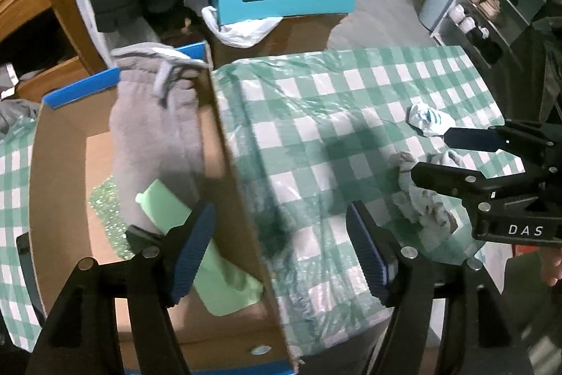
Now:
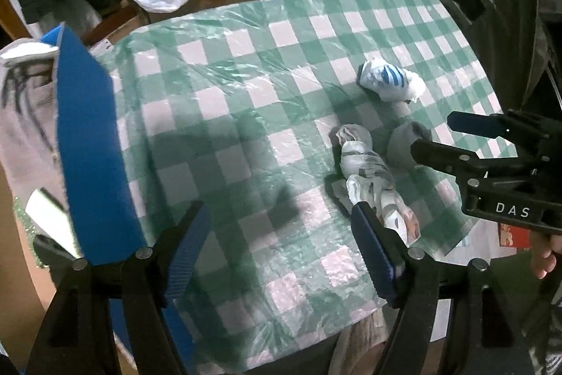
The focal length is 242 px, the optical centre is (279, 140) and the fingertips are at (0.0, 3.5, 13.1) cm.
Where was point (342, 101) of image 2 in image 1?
[397, 135]
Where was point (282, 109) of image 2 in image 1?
[357, 138]
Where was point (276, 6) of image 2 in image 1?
[348, 57]
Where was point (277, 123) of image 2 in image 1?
[354, 148]
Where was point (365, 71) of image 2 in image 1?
[413, 112]
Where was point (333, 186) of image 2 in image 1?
[393, 196]
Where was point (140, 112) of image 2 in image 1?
[251, 129]
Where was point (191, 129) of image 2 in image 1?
[293, 147]
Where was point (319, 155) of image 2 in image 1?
[383, 174]
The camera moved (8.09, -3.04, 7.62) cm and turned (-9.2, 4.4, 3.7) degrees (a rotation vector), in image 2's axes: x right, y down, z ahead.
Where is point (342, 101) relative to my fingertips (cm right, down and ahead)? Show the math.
In image 1: (397, 135)
Lens distortion: too large to triangulate
Depth by eye ~ 28.5 cm
Right of the camera ~ 7.7 cm
Down from the camera ~ -4.7 cm
From the fingertips = (right, down, depth) - fingertips = (7.7, -4.7, 28.5) - (0.0, 3.5, 13.1) = (7.7, -8.2, 15.4) cm
Would closing now pinch that exact spot? no
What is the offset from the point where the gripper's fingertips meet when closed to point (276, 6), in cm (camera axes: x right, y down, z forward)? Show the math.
In image 1: (348, 57)
Lens distortion: too large to triangulate
Depth by eye ~ 28.3 cm
Right of the camera ~ -0.3 cm
Down from the camera ~ -17.6 cm
From the fingertips = (right, down, depth) - fingertips = (-0.3, -17.6, 28.3) - (0.0, 3.5, 13.1) = (-0.3, -21.1, 15.2) cm
Would closing now pinch that exact spot? no
